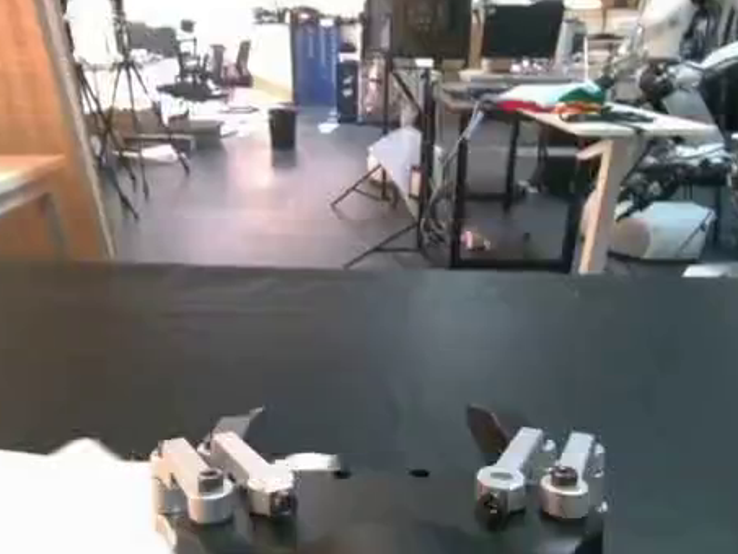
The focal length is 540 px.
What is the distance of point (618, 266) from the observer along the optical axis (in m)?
2.62

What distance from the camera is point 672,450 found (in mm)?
343

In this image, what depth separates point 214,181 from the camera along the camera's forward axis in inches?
166.33

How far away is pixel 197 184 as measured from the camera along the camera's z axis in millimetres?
4121

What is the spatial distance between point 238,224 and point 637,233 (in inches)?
85.90

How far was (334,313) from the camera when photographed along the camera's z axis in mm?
506

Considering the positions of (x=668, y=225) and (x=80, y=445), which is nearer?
(x=80, y=445)

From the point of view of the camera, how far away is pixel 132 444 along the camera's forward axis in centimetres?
33.8

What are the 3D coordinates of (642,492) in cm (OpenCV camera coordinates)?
(15.7, 12.4, 31.1)

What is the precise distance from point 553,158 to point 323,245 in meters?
1.90

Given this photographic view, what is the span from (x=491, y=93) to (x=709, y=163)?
3.839 feet

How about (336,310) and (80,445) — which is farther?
(336,310)

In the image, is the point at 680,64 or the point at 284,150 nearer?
the point at 680,64

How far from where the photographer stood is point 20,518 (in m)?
0.28

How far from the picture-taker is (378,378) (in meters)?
0.41

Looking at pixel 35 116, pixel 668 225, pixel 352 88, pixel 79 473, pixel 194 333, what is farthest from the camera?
pixel 352 88

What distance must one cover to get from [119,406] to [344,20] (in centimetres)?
756.9

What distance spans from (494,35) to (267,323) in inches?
143.86

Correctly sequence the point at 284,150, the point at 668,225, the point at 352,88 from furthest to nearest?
the point at 352,88
the point at 284,150
the point at 668,225

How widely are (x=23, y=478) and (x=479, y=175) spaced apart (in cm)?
388.8

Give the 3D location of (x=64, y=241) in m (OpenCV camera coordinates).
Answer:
(-0.715, -0.082, 1.231)

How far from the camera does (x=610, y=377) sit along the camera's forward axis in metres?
0.42

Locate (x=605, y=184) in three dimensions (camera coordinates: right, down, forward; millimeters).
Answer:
(692, -269, 1617)
